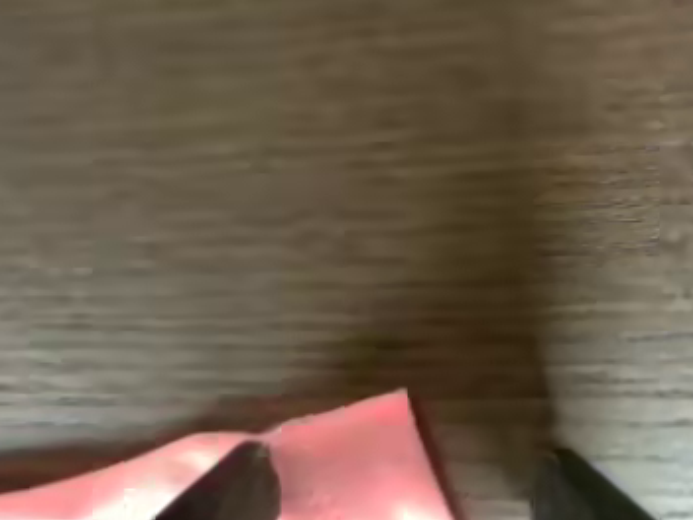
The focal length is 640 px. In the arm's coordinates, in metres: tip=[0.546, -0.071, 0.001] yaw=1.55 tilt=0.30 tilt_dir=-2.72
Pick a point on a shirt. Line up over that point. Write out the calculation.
Shirt: pixel (367, 452)
Going straight down, the gripper lands at: (405, 459)
Offset right in the image ≈ -0.006 m
Offset up in the image ≈ 0.001 m
Image right, in the arm's axes = (cos(yaw), sin(yaw)) = (cos(1.55), sin(1.55)) = (0.021, 1.000)
Image up, in the arm's axes = (-sin(yaw), cos(yaw)) = (-1.000, 0.021)
Move = offset right · image right + offset up · image up = -0.006 · (0.021, 1.000) + 0.001 · (-1.000, 0.021) = (-0.001, -0.006) m
New position = tip + move = (0.546, -0.071) + (-0.001, -0.006) = (0.545, -0.077) m
Distance to move = √((-0.001)² + (-0.006)²) = 0.006 m
Already lined up (within 0.02 m)? 0.006 < 0.02, so yes
